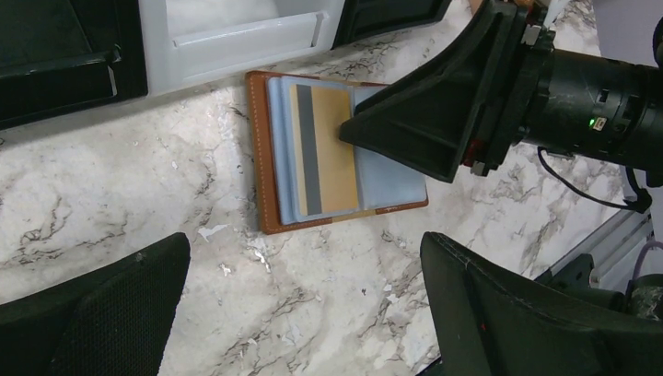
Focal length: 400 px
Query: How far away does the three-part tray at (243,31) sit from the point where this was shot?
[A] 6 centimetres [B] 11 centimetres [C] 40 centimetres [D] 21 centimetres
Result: [D]
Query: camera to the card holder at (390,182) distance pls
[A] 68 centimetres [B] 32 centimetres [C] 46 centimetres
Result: [B]
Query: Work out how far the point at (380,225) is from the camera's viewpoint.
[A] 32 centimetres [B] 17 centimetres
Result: [A]
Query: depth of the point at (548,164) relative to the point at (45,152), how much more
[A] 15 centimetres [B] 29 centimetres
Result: [B]
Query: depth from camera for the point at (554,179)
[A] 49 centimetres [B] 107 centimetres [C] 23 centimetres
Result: [A]
